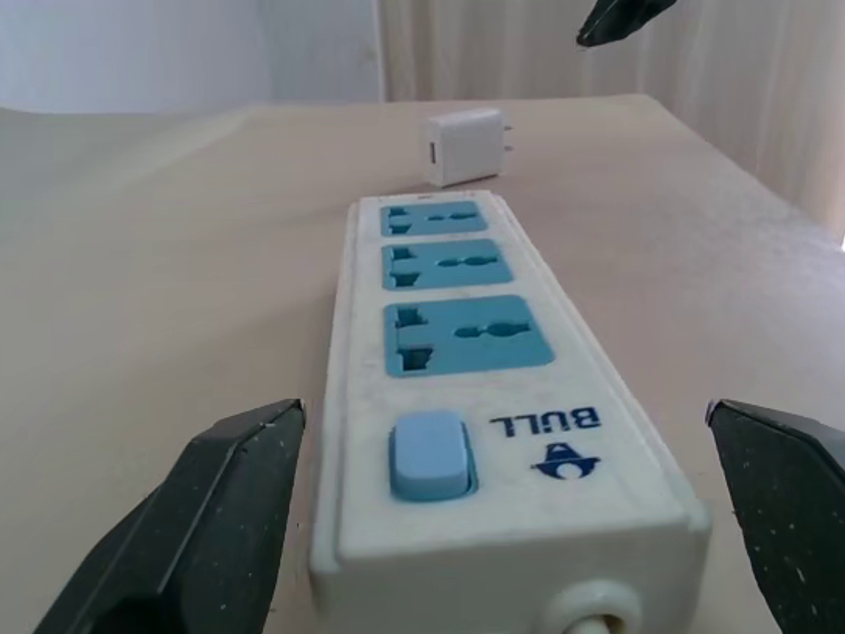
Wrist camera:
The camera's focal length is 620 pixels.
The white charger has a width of 0.050 m.
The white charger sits 0.345 m from the camera.
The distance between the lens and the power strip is 0.100 m.
